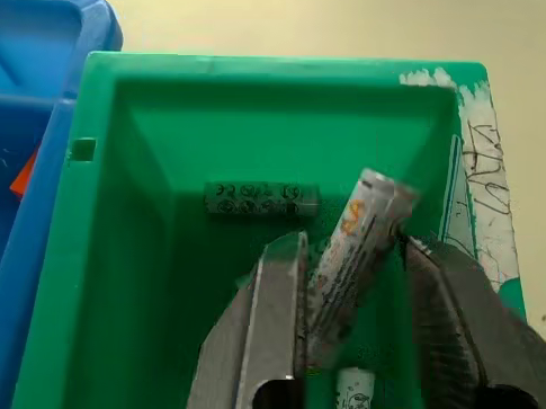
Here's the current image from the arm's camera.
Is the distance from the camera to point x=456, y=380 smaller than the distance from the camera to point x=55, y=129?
Yes
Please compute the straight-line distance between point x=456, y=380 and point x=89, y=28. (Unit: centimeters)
About 15.4 cm
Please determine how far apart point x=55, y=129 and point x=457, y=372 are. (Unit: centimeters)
About 12.6 cm
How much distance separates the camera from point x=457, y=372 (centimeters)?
About 6.2 cm
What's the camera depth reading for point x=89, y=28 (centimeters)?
About 15.4 cm
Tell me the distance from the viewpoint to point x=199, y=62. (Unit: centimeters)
About 12.9 cm
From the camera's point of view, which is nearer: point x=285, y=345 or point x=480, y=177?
Point x=285, y=345
